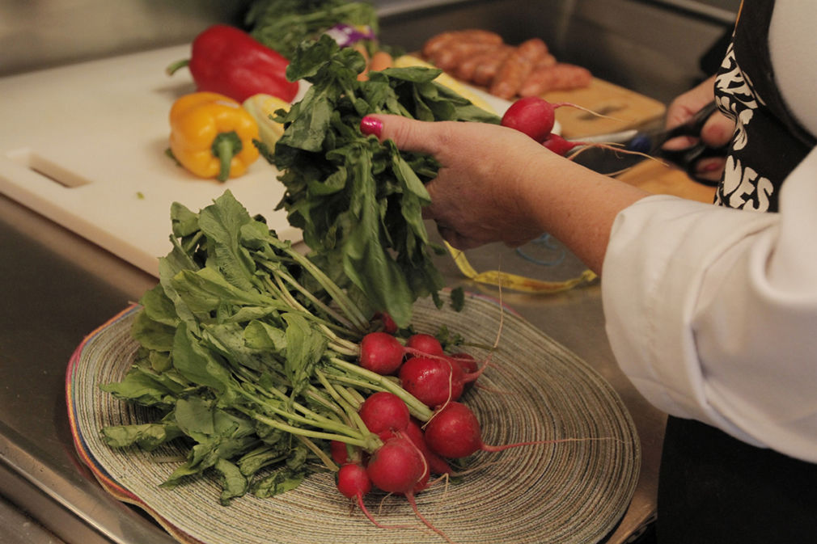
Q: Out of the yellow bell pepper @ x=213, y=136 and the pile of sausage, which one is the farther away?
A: the pile of sausage
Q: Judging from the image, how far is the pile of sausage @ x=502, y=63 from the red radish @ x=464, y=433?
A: about 70.9 centimetres
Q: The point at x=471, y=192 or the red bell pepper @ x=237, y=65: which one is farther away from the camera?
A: the red bell pepper @ x=237, y=65
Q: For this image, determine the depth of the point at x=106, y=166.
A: about 114.8 centimetres
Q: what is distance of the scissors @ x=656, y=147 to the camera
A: about 108.2 centimetres
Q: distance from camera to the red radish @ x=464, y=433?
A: about 84.6 centimetres
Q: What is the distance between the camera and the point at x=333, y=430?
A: about 83.5 centimetres
